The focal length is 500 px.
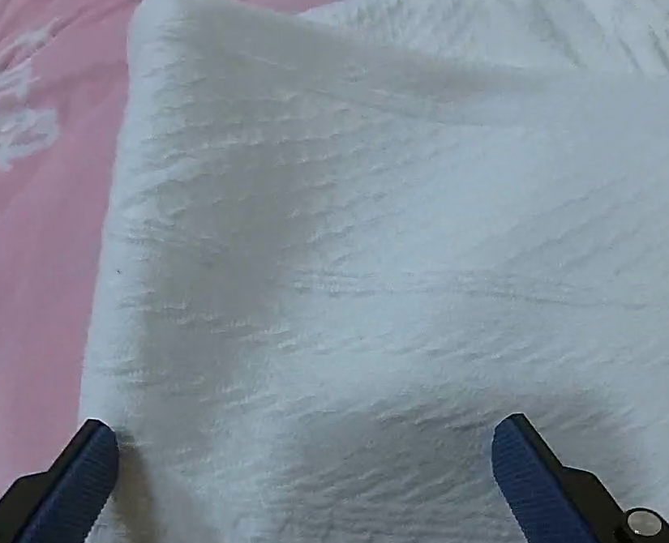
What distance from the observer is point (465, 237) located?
0.481ft

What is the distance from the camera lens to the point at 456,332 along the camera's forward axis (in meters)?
0.133

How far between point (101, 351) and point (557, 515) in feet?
0.389

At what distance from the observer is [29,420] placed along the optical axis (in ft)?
0.506

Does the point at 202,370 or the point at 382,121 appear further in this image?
the point at 382,121

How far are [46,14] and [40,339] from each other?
0.291m

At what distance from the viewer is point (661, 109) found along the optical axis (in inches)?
6.62

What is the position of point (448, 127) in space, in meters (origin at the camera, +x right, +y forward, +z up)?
(0.040, 0.169, 0.051)

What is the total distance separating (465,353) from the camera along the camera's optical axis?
0.129 m

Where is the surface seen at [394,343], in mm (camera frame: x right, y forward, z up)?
(16, 134, -19)

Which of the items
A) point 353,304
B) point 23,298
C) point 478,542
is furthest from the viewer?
point 23,298

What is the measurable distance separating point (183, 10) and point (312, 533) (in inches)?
6.56

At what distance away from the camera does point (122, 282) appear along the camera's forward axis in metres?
0.132

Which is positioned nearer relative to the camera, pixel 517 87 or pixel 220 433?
pixel 220 433

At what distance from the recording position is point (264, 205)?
0.149 meters

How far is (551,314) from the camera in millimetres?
134

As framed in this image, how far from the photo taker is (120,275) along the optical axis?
133mm

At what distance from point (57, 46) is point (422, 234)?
0.935ft

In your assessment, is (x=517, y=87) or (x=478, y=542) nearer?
(x=478, y=542)

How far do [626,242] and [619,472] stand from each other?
72 mm

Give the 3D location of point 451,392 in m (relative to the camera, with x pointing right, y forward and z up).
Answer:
(0.030, 0.125, -0.031)

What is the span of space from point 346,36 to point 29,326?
0.166m

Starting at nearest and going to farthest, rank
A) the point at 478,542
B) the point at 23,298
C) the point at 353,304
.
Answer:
the point at 478,542, the point at 353,304, the point at 23,298
